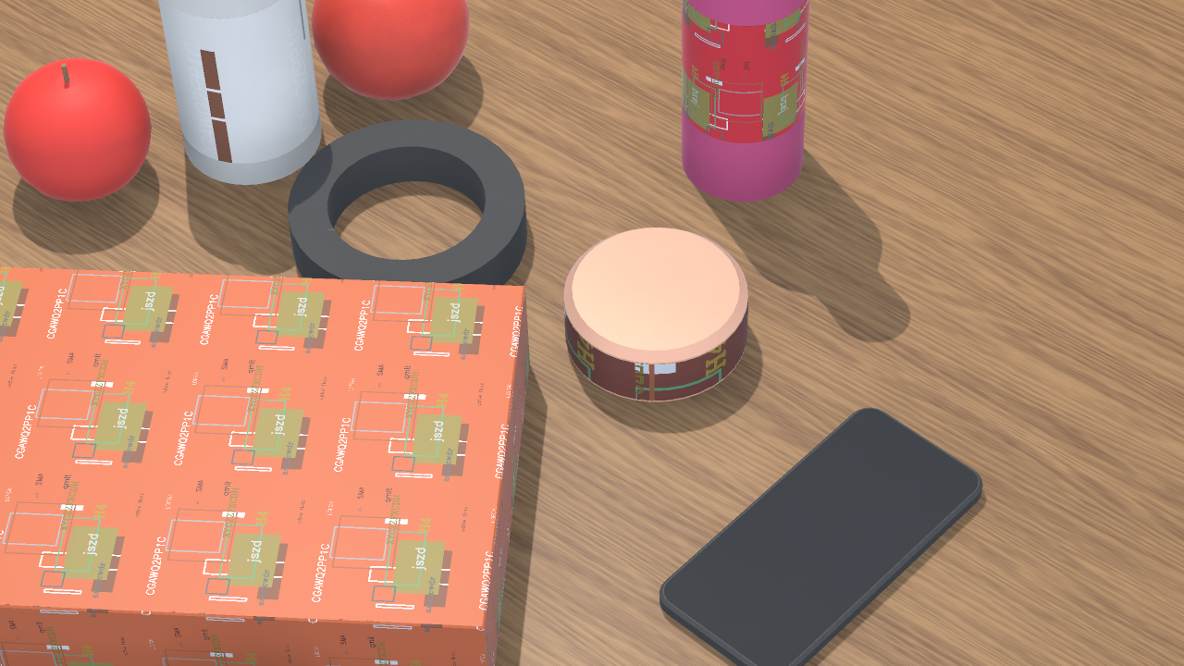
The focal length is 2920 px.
From the camera, how far is the can at [656, 314] (meters)? A rough figure will do. Digits only.
1.3
Next, the distance between the phone at [820, 542] and pixel [606, 235]. (Unit: meters) A rough figure will do. Digits only.
0.2
Is pixel [234, 583] farther from the camera than pixel [606, 235]? Yes or no?
no
How far is the phone at [820, 542] from where the picture was taken (meters)? A rough figure will do. Digits only.
1.3
What's the depth of pixel [173, 67] in this frame (meters)? A rough figure will do. Digits only.
1.4
How distant is pixel [245, 67] from the can at [656, 314] (meters)? A rough figure will do. Digits only.
0.2
is the camera less than 3 m away from pixel [511, 203]
Yes or no?
yes
